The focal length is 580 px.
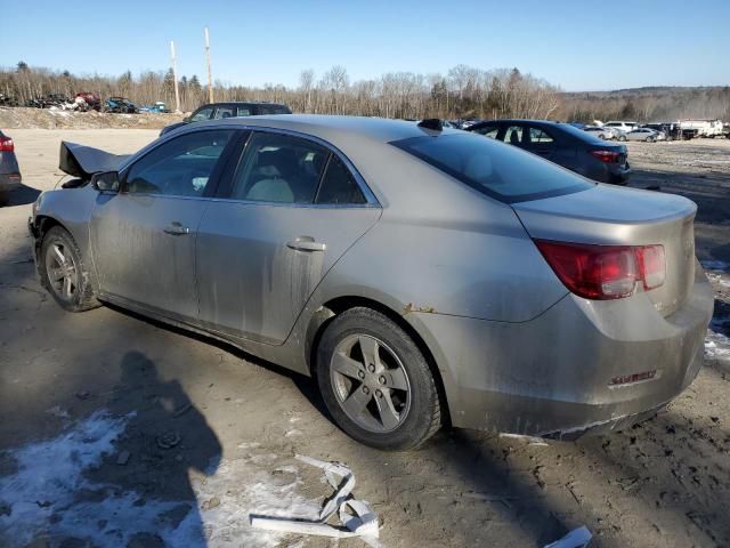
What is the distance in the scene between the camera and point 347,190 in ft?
9.65

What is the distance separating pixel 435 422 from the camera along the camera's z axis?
269cm

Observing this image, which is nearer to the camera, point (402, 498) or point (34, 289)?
point (402, 498)

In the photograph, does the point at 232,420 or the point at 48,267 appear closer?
the point at 232,420

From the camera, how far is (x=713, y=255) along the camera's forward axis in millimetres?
6762

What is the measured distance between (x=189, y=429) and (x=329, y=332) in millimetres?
913

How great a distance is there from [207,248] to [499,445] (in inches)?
75.9

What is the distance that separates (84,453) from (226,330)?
0.96 meters

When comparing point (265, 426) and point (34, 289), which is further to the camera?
point (34, 289)

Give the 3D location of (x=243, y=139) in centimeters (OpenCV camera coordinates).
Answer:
(-72, -79, 345)

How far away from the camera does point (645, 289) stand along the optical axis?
237cm

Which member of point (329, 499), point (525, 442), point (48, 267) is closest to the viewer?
point (329, 499)

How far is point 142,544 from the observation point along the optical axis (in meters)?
2.24

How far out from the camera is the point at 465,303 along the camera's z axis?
2447 millimetres

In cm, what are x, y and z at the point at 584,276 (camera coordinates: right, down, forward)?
(86, 1, 227)

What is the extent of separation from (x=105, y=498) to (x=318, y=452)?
0.97 metres

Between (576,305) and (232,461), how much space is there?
5.68ft

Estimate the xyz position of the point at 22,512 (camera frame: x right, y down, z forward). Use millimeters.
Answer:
(-1417, 983, 2404)

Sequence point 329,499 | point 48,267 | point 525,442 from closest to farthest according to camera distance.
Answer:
point 329,499, point 525,442, point 48,267

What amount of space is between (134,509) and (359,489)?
0.96 m

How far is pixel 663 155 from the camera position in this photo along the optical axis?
2681cm

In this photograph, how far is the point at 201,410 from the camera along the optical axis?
3256 millimetres

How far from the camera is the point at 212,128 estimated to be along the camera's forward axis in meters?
3.67
